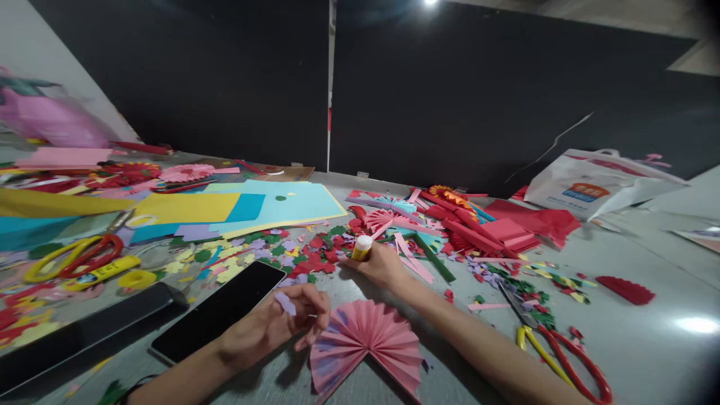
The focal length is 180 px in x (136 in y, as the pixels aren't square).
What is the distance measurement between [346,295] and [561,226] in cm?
74.4

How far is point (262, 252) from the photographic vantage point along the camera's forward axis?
37.0cm

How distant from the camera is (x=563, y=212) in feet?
1.945

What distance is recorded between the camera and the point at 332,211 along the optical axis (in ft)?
1.711

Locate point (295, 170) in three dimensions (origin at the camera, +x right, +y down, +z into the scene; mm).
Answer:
(-267, -164, 705)

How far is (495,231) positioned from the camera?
0.514 metres

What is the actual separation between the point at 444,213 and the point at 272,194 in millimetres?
546

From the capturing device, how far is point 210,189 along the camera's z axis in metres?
0.538

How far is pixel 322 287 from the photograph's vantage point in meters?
0.327

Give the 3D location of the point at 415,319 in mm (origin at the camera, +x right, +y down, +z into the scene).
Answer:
(91, 269, 304)

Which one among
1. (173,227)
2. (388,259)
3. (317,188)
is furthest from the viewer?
(317,188)

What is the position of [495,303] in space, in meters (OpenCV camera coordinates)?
(0.261, 0.265, 0.346)

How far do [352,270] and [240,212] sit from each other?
35.1 centimetres

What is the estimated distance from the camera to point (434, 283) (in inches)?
14.31

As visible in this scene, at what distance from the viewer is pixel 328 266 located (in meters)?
0.362

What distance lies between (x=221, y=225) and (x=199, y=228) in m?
0.042

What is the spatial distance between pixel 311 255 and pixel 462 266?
0.350 m

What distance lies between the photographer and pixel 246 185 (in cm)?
57.6

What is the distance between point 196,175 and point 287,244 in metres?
0.497

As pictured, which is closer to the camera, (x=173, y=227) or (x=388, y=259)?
(x=388, y=259)

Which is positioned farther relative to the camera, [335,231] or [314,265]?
[335,231]

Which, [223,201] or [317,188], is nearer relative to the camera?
[223,201]

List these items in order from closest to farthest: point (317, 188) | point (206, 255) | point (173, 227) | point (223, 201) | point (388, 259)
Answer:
point (388, 259), point (206, 255), point (173, 227), point (223, 201), point (317, 188)
